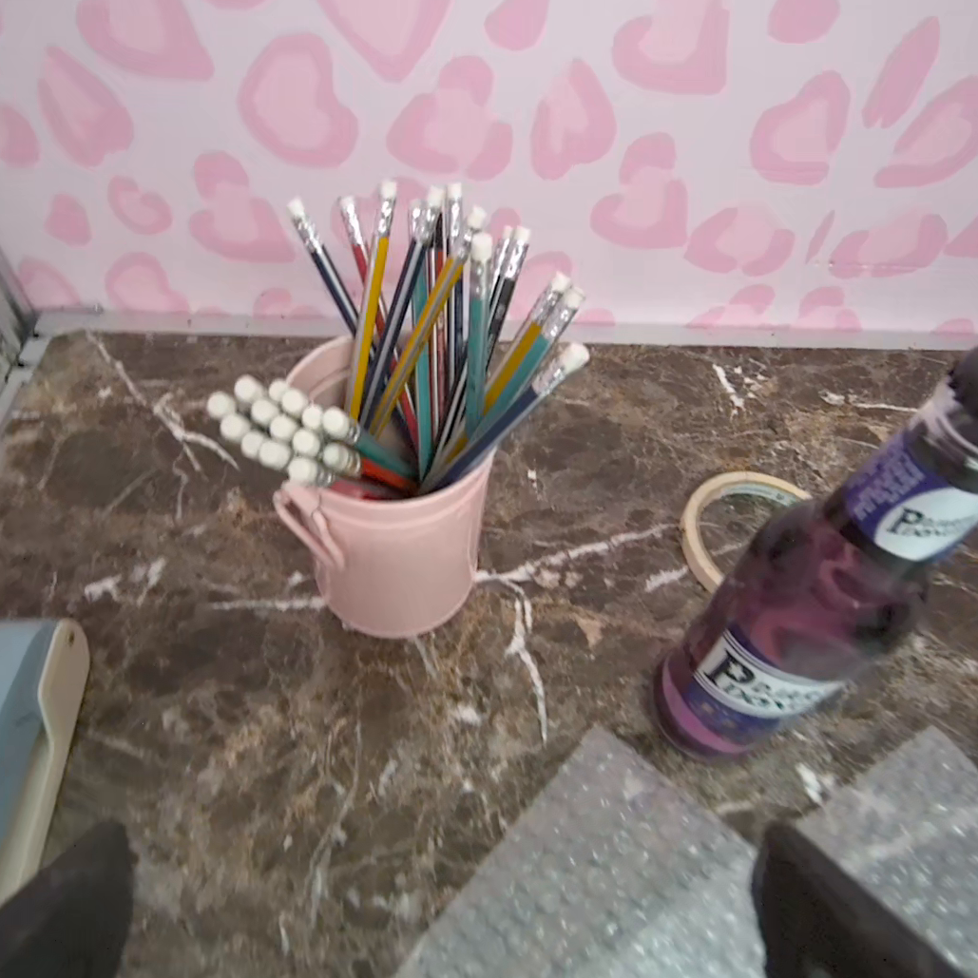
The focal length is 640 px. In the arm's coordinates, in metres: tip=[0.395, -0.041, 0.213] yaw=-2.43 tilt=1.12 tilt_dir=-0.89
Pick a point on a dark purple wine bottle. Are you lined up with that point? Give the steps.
Dark purple wine bottle: pixel (818, 600)
Going straight down, the gripper lands at: (416, 958)
Error right in the image ≈ 0.118 m
Error up in the image ≈ 0.076 m
Image right, in the arm's axes = (cos(yaw), sin(yaw)) = (cos(-2.43), sin(-2.43)) = (-0.757, -0.653)
Image up, in the arm's axes = (-sin(yaw), cos(yaw)) = (0.653, -0.757)
Move = error right × image right + error up × image up = 0.118 × (-0.757, -0.653) + 0.076 × (0.653, -0.757) = (-0.040, -0.135) m
Goal = tip + move = (0.395, -0.041) + (-0.040, -0.135) = (0.355, -0.176) m
Length of the move = √((-0.040)² + (-0.135)²) = 0.141 m
Lined up (within 0.02 m)? 0.141 ≥ 0.02, so no
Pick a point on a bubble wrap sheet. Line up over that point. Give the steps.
Bubble wrap sheet: pixel (590, 952)
Going straight down, the gripper lands at: (416, 958)
Error right in the image ≈ 0.070 m
Error up in the image ≈ 0.002 m
Image right, in the arm's axes = (cos(yaw), sin(yaw)) = (cos(-2.43), sin(-2.43)) = (-0.757, -0.653)
Image up, in the arm's axes = (-sin(yaw), cos(yaw)) = (0.653, -0.757)
Move = error right × image right + error up × image up = 0.070 × (-0.757, -0.653) + 0.002 × (0.653, -0.757) = (-0.052, -0.047) m
Goal = tip + move = (0.395, -0.041) + (-0.052, -0.047) = (0.343, -0.088) m
Length of the move = √((-0.052)² + (-0.047)²) = 0.070 m
Lined up before the move (within 0.02 m)? 0.070 ≥ 0.02, so no
